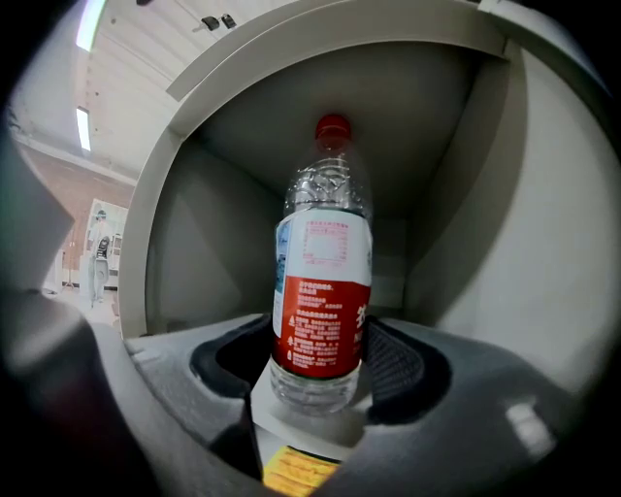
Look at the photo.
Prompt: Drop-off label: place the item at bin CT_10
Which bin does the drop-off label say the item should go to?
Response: Bin CT_10

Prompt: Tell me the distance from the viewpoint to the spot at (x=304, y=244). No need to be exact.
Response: 0.08 metres

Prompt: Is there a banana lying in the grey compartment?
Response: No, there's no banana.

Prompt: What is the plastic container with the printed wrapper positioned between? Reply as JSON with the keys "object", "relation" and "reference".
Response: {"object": "bottle", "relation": "between", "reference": "gripper jaws"}

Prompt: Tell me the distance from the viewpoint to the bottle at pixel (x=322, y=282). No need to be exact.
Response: 0.07 metres

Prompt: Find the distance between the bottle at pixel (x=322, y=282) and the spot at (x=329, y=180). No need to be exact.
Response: 0.06 metres

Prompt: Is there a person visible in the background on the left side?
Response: Yes, a person can be seen standing in the background on the left.

